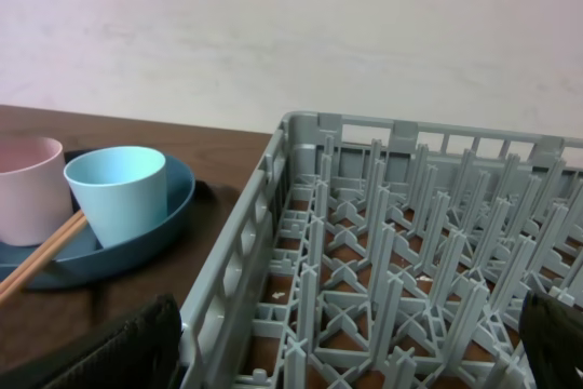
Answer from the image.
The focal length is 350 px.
Question: In the image, to move the pink cup at (35, 188) to the blue plate at (87, 263), is the direction down or up?
(1) up
(2) down
Answer: (2)

Question: Left or right: in which direction does the blue cup at (116, 174) need to move to be horizontally centred, with the camera kept still?
(1) right
(2) left
Answer: (1)

Question: Toward which side of the photo does the pink cup at (35, 188) have to be moved to sit in line with the gripper?
(1) left
(2) right
Answer: (2)

Question: Assuming the blue plate at (87, 263) does not move, does the gripper need to slide leftward to line up with it?
(1) No
(2) Yes
Answer: (2)

